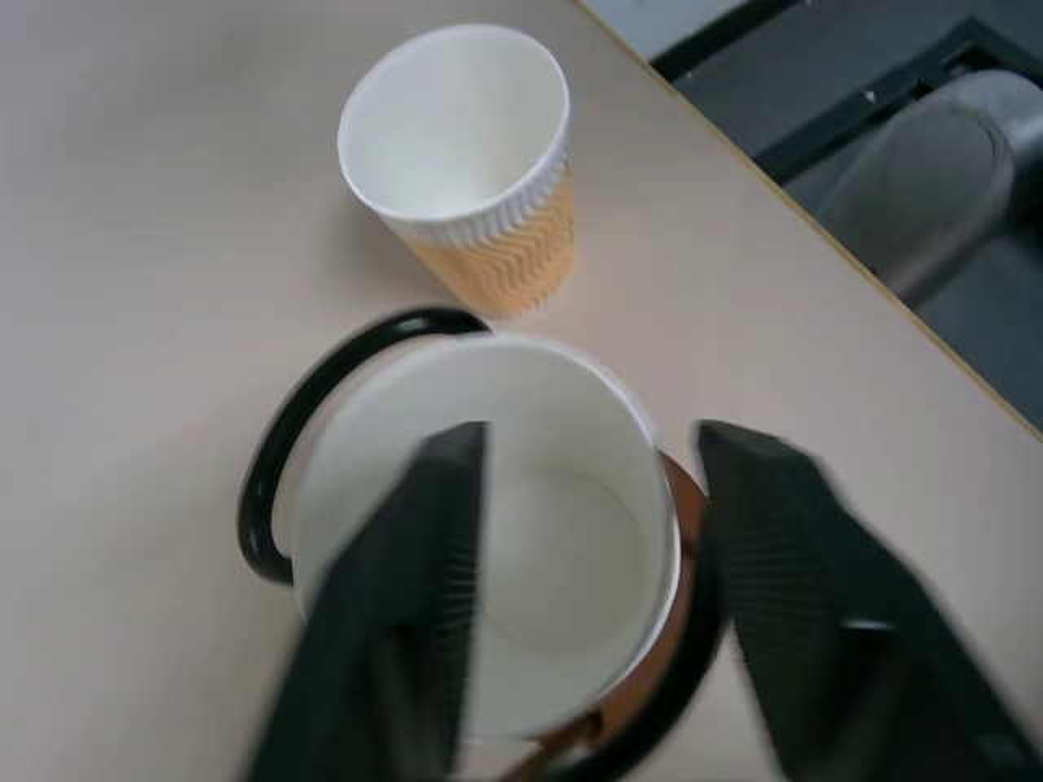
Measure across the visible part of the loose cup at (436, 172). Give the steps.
Physical span ≈ 6.9 cm
Opposite edges: (343, 175), (568, 169)
Span in the image = sqrt((568 - 343)^2 + (175 - 169)^2) = 225 px
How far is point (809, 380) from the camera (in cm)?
22.7
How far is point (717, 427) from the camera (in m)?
0.10
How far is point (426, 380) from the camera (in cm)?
14.2
